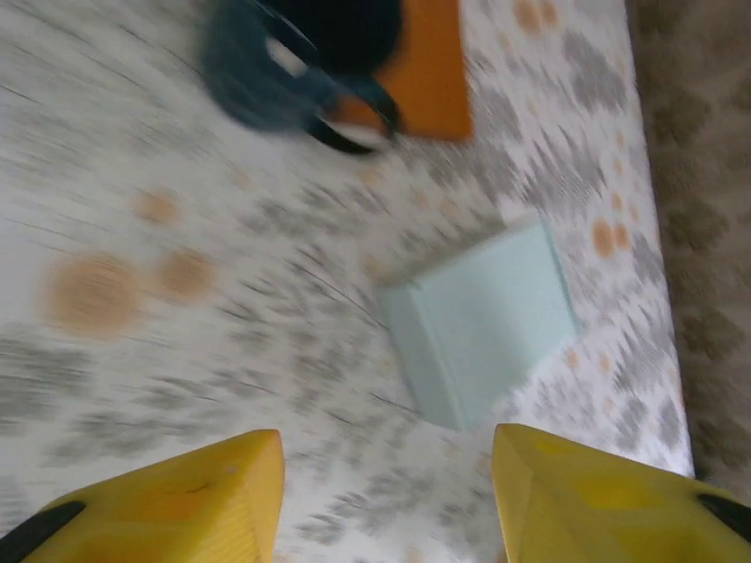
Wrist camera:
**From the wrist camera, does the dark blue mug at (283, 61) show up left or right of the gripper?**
left

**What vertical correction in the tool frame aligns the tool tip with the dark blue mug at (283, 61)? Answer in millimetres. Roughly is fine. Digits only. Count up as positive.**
72

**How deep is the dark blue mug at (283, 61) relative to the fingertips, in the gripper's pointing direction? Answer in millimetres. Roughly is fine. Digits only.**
150

